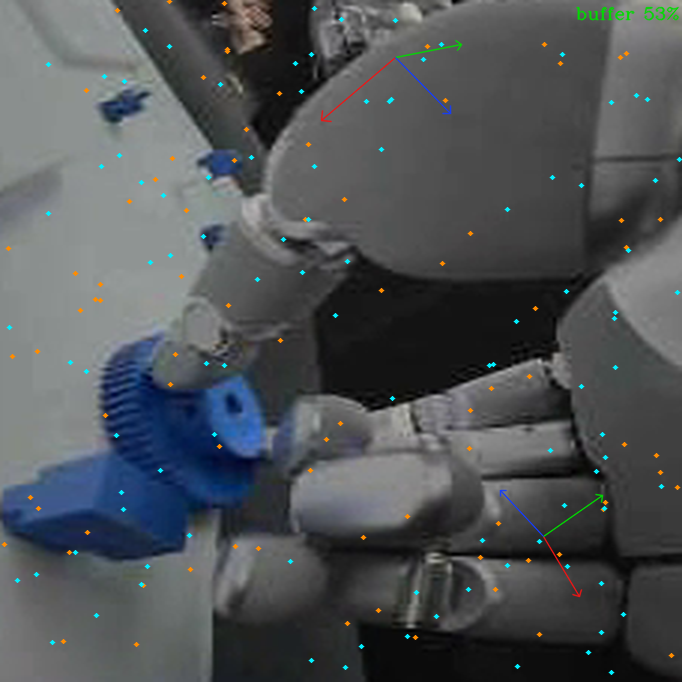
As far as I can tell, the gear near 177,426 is 10.8cm from the camera.
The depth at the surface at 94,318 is 11.8cm.
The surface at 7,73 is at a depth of 10.2cm.
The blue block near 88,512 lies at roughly 5.8cm from the camera.
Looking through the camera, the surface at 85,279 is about 12.1cm away.
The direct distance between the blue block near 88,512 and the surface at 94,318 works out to 7.5cm.
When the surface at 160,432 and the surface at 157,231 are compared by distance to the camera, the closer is the surface at 160,432.
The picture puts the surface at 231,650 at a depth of 10.7cm.
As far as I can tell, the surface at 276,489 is 18.3cm from the camera.
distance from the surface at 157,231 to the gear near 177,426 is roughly 11.0cm
